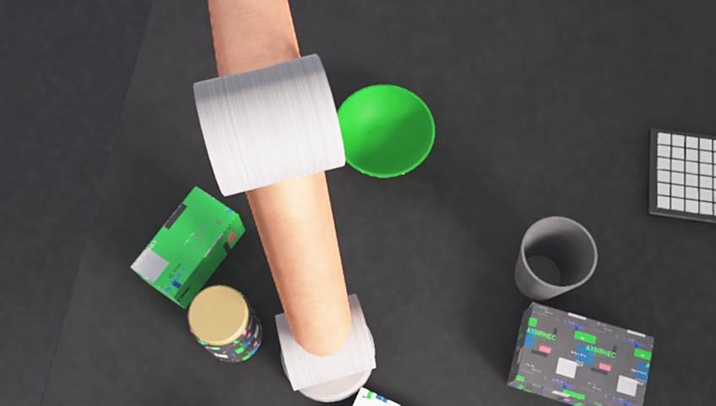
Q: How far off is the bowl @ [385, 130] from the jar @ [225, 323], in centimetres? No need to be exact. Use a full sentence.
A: The vector from the jar @ [225, 323] to the bowl @ [385, 130] has a length of 38 cm.
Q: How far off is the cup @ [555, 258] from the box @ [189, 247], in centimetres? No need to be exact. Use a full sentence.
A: The vector from the box @ [189, 247] to the cup @ [555, 258] has a length of 47 cm.
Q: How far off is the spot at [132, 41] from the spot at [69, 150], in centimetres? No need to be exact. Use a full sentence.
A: The vector from the spot at [69, 150] to the spot at [132, 41] has a length of 38 cm.
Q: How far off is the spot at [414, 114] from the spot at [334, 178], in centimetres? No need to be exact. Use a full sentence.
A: The vector from the spot at [334, 178] to the spot at [414, 114] has a length of 14 cm.
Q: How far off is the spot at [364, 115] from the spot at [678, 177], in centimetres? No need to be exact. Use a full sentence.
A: The vector from the spot at [678, 177] to the spot at [364, 115] has a length of 44 cm.
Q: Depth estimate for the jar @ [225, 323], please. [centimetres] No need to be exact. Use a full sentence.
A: From where the picture was taken, the jar @ [225, 323] is about 86 cm away.
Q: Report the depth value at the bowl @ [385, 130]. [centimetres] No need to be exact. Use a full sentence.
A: The range from the camera to the bowl @ [385, 130] is 108 cm.
